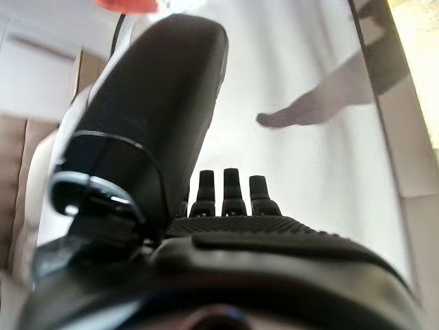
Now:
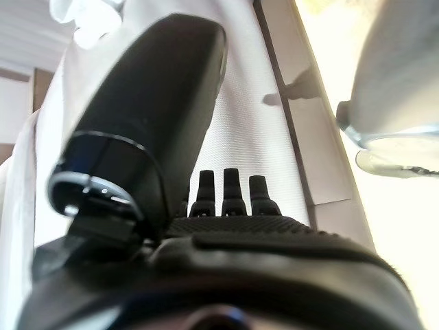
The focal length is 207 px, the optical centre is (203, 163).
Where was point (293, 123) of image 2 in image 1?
[387, 109]
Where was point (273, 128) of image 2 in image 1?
[367, 111]
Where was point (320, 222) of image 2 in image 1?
[408, 217]
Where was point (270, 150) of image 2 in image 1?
[364, 134]
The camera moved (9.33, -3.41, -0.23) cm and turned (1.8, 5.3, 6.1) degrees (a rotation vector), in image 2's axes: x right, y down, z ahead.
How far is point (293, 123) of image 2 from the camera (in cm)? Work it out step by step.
In image 1: (387, 109)
Lens distortion: small
With the camera's turn undone = (387, 109) rotated by (-1.8, -5.3, -6.1) degrees = (348, 103)
Shift in x = 348 - 293 = 55 px
Pixels from centre = 348 - 203 = 145 px
Depth = (focal length · move right - pixels from centre · move ahead) / shift = (207 · 9.33 - 145 · (-0.23)) / 55 = (1931.31 - (-33.35)) / 55 = 1964.66 / 55 = 35.7 cm
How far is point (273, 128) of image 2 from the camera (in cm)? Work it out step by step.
In image 1: (367, 111)
Lens distortion: small
With the camera's turn undone = (367, 111) rotated by (-1.8, -5.3, -6.1) degrees = (331, 106)
Shift in x = 331 - 273 = 58 px
Pixels from centre = 331 - 203 = 128 px
Depth = (focal length · move right - pixels from centre · move ahead) / shift = (207 · 9.33 - 128 · (-0.23)) / 58 = (1931.31 - (-29.44)) / 58 = 1960.75 / 58 = 33.8 cm
